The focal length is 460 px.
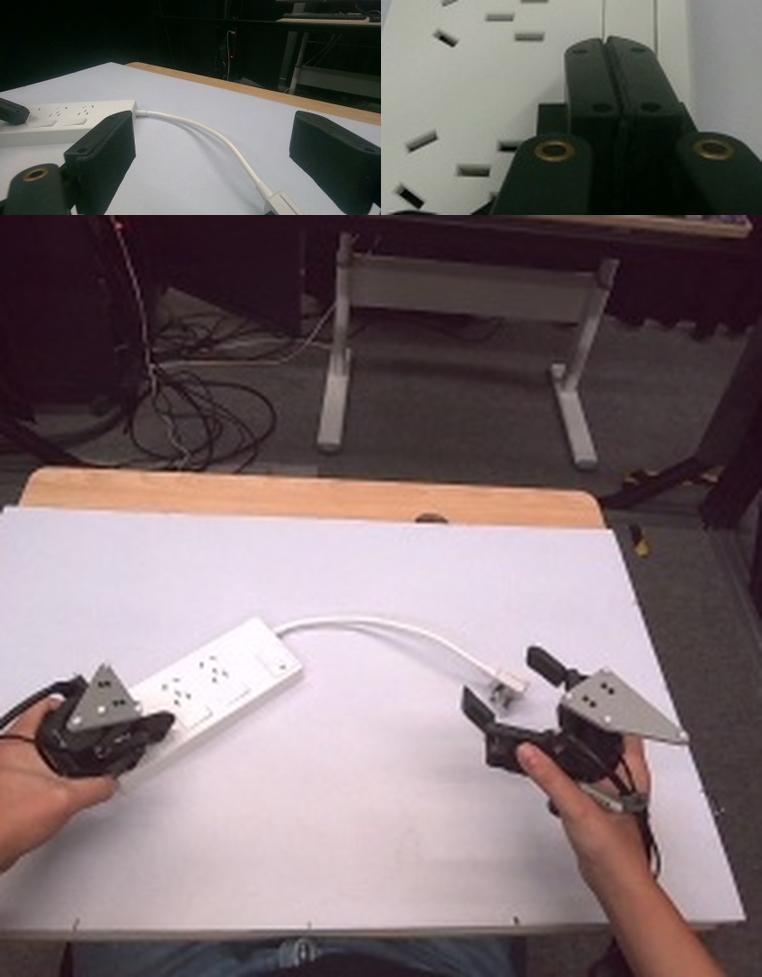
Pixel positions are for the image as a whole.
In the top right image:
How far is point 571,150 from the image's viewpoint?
0.258 ft

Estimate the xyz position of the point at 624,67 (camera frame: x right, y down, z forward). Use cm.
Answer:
(1.1, -0.9, 9.7)

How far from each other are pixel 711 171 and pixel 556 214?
1.03 inches

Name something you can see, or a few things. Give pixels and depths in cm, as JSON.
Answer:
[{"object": "power strip", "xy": [482, 15], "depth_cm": 13.4}, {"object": "rocker switch", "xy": [631, 7], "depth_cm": 12.9}]

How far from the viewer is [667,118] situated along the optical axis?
0.273ft

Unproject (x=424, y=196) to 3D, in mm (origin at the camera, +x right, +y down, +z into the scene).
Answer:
(-36, 22, 113)

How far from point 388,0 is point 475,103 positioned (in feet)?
0.24

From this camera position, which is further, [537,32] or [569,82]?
[537,32]

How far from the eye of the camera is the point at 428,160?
0.12 metres

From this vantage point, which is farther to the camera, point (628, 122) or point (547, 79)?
point (547, 79)

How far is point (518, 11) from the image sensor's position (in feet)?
0.44

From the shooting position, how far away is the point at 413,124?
0.12 meters

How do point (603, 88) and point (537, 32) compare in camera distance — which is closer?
point (603, 88)

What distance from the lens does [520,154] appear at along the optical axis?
3.04 inches

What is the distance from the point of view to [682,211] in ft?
0.26

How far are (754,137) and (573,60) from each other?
6.3cm

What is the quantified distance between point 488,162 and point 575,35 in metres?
0.04

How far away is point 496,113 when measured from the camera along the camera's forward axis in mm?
120
